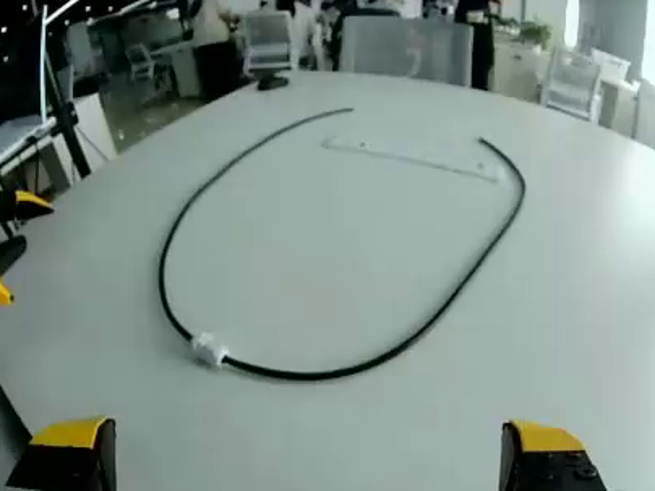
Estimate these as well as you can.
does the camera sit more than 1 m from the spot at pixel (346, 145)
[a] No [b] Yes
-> [a]
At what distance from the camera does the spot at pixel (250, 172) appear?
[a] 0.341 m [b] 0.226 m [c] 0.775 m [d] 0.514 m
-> [d]
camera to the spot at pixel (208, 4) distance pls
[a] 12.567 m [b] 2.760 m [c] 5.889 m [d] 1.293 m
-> [b]
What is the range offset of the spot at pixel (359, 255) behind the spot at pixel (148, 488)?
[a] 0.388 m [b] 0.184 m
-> [b]
